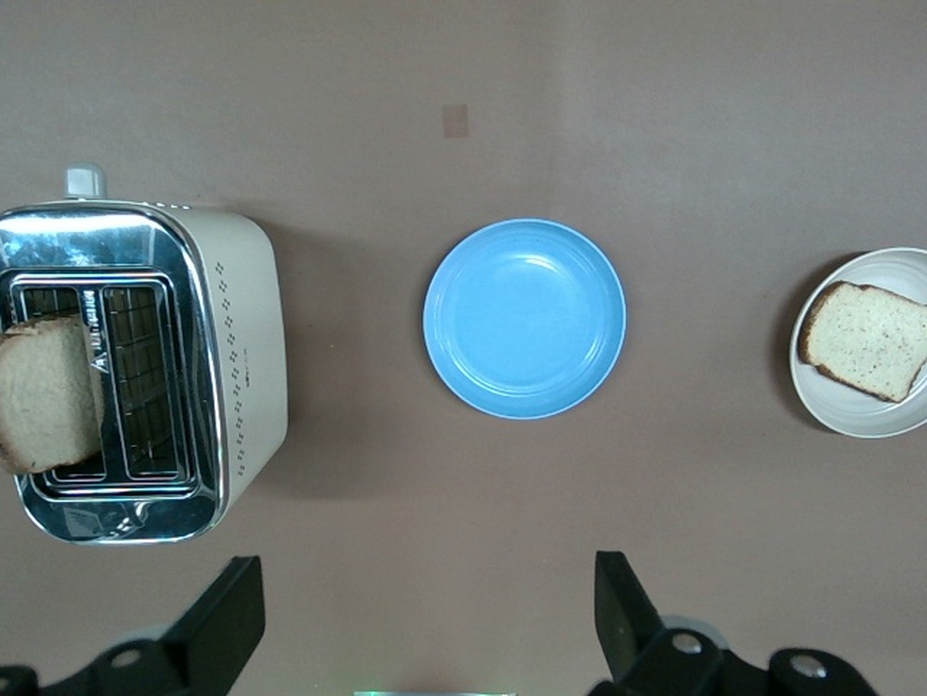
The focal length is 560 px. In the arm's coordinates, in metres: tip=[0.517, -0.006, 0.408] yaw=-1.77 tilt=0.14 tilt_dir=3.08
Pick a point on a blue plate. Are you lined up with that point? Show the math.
Blue plate: at (526, 297)
Spot straight below the gripper: (449, 326)
Offset right in the picture ~ 0.077 m
Offset up in the picture ~ 0.027 m
Picture right, in the arm's axes = (cos(yaw), sin(yaw)) = (cos(-1.77), sin(-1.77)) = (-0.198, -0.980)
Picture up, in the arm's axes = (-sin(yaw), cos(yaw)) = (0.980, -0.198)
Move = offset right * picture right + offset up * picture up = 0.077 * (-0.198, -0.980) + 0.027 * (0.980, -0.198) = (0.011, -0.081) m
Target = tip + move = (0.517, -0.006) + (0.011, -0.081) = (0.528, -0.087) m
Length of the move = sqrt(0.011**2 + (-0.081)**2) = 0.082 m
Lined up (within 0.02 m)? 0.082 >= 0.02, so no
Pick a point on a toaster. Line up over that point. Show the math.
Toaster: at (171, 289)
Spot straight below the gripper: (449, 326)
Offset right in the picture ~ -0.185 m
Offset up in the picture ~ 0.061 m
Picture right, in the arm's axes = (cos(yaw), sin(yaw)) = (cos(-1.77), sin(-1.77)) = (-0.198, -0.980)
Picture up, in the arm's axes = (-sin(yaw), cos(yaw)) = (0.980, -0.198)
Move = offset right * picture right + offset up * picture up = -0.185 * (-0.198, -0.980) + 0.061 * (0.980, -0.198) = (0.096, 0.169) m
Target = tip + move = (0.517, -0.006) + (0.096, 0.169) = (0.613, 0.163) m
Length of the move = sqrt(0.096**2 + 0.169**2) = 0.194 m
Lined up before the move (within 0.02 m)? 0.194 >= 0.02, so no
